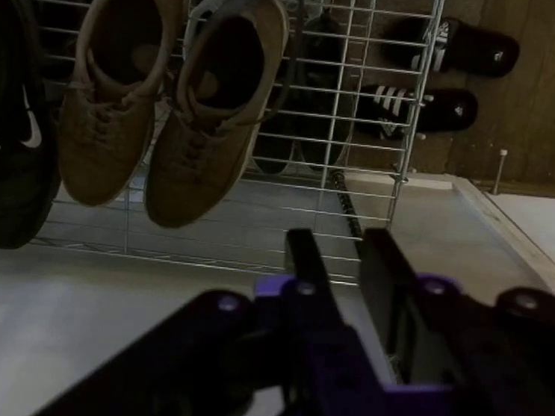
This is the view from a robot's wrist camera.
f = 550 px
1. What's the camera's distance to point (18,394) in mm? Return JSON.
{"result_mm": 495}
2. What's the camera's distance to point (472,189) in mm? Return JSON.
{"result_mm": 1222}
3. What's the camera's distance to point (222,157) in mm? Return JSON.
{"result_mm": 604}
